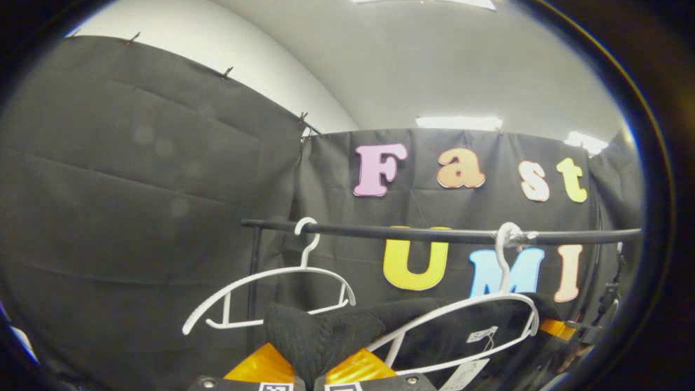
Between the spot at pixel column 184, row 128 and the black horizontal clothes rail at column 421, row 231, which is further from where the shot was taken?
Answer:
The spot at pixel column 184, row 128
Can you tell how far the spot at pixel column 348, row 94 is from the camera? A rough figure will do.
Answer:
2584 millimeters
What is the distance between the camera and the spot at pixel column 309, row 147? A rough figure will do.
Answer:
1314 millimeters
